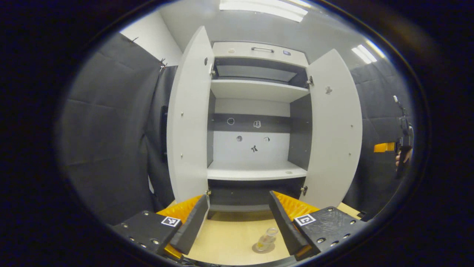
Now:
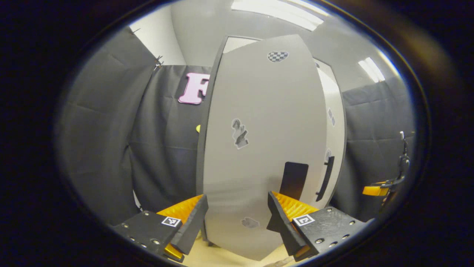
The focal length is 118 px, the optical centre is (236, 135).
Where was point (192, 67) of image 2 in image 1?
hidden
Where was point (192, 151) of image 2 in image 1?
hidden
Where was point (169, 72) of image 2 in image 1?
[173, 72]
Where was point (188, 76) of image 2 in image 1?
hidden
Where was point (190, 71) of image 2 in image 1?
hidden
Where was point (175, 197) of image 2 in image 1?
hidden
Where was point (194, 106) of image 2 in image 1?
hidden
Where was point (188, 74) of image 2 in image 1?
hidden
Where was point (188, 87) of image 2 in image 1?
hidden
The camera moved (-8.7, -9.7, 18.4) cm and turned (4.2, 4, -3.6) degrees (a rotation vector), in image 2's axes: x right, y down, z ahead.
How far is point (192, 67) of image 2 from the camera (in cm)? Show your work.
In image 1: hidden, so can't triangulate
Estimated depth ≈ 93.9 cm
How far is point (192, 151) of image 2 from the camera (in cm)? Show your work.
In image 1: hidden, so can't triangulate
Estimated depth ≈ 85.1 cm
